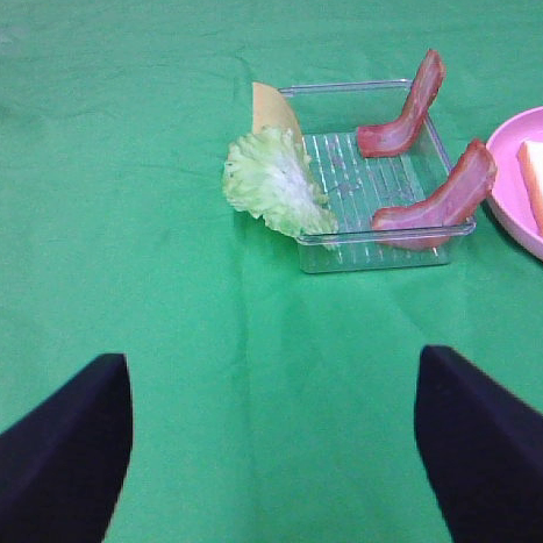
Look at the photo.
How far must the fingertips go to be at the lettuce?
0.327 m
